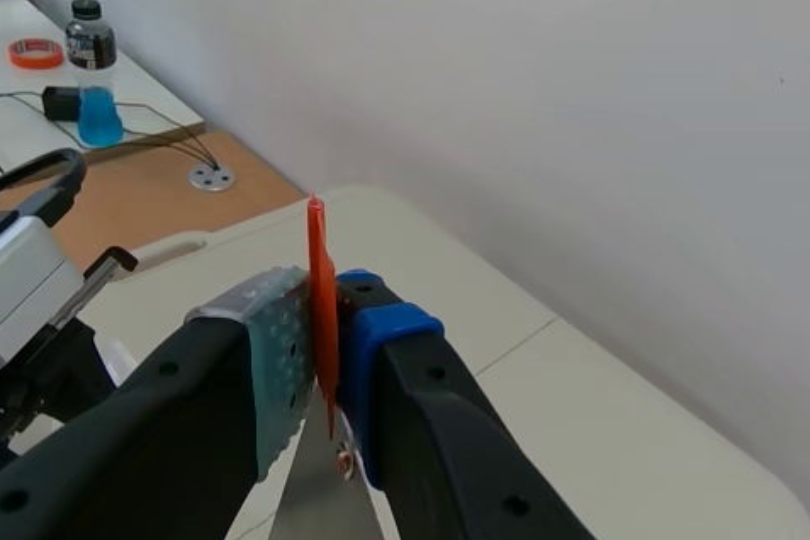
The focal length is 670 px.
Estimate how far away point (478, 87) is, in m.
0.748
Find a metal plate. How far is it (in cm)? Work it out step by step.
Pixel: (209, 180)
Edge pixels: (189, 174), (235, 181)
Span in pixels = sqrt((235 - 189)**2 + (181 - 174)**2) = 47 px
Actual span ~ 7.5 cm
Distance = focal length * actual span / span in pixels = 670 * 7.5 / 47 = 106.9 cm
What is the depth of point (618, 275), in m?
0.710
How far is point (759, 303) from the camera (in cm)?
60.9
